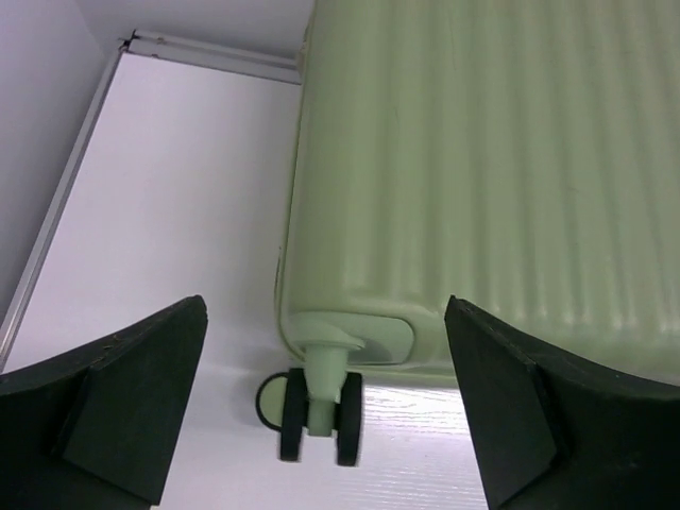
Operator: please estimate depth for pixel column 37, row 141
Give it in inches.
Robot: 20.5 inches, roughly.
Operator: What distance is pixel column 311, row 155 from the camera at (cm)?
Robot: 26.4 centimeters.
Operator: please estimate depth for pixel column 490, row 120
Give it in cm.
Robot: Around 28.8 centimeters.
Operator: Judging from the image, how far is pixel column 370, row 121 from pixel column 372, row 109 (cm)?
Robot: It comes to 0.9 centimeters.
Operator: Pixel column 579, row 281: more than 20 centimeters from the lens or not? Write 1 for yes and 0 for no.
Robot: 1
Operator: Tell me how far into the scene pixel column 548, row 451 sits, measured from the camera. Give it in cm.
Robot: 7.6 centimeters.
